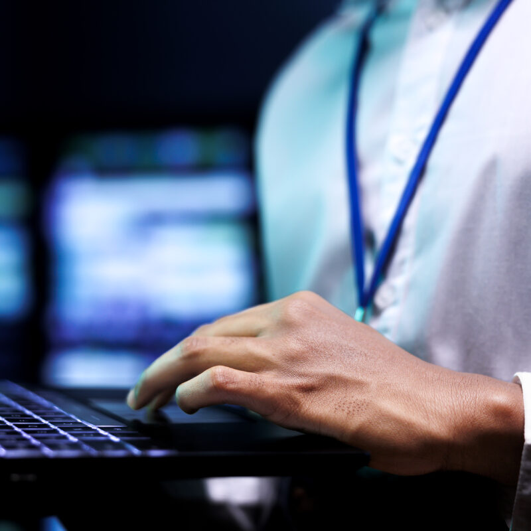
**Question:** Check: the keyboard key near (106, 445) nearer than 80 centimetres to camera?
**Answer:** Yes.

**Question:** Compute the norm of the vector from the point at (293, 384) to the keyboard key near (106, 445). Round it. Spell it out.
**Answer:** Nine centimetres.

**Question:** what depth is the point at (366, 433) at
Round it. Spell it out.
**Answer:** Thirty-eight centimetres.

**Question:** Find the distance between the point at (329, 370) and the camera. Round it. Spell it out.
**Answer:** Forty centimetres.

